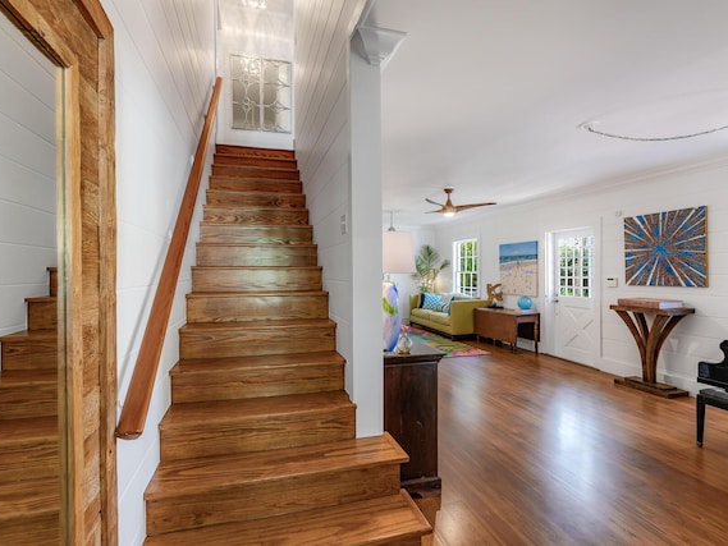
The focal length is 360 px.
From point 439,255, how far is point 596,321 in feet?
14.1

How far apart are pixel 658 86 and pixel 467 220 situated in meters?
5.63

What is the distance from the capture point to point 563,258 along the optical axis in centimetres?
577

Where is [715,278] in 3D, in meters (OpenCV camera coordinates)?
(3.66, 0.05, 3.87)

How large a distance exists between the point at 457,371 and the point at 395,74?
3862 mm

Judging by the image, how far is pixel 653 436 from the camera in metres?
3.06

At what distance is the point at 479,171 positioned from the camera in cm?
441

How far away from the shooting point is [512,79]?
2.32 m

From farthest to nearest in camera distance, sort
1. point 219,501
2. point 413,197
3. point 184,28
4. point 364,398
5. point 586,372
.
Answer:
point 413,197 > point 586,372 > point 184,28 > point 364,398 > point 219,501

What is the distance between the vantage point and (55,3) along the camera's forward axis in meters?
0.77

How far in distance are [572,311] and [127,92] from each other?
604 centimetres

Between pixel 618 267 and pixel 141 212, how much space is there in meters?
5.51

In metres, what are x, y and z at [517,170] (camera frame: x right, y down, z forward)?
(1.83, -1.23, 4.35)

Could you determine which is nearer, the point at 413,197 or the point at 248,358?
the point at 248,358

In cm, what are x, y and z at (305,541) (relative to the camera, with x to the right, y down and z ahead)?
(-24, 106, 140)

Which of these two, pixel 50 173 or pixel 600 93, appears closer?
pixel 50 173

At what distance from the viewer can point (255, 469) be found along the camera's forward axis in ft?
5.09

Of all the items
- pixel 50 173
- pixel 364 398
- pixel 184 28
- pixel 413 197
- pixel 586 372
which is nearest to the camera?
pixel 50 173

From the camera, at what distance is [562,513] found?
2090mm

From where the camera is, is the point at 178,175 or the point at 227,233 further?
the point at 227,233

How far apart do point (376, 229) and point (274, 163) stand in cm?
256

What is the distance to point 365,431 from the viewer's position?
187cm

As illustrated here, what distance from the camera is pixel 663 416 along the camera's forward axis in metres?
3.50
